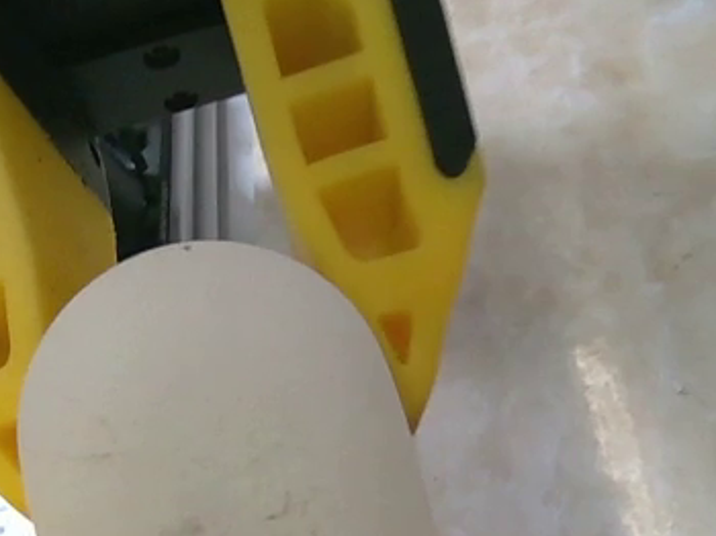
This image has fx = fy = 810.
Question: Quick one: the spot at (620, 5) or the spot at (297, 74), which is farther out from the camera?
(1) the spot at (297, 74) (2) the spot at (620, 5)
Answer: (2) the spot at (620, 5)

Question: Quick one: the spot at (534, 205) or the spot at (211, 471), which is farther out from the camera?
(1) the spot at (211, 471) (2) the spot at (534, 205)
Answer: (2) the spot at (534, 205)

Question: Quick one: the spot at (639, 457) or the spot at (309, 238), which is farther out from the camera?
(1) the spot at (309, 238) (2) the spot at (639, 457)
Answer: (2) the spot at (639, 457)

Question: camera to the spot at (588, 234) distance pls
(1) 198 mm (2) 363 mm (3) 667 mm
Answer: (2) 363 mm

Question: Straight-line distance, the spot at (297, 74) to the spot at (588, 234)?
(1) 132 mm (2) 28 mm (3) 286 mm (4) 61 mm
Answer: (3) 286 mm

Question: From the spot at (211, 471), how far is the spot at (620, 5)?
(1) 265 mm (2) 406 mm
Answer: (2) 406 mm

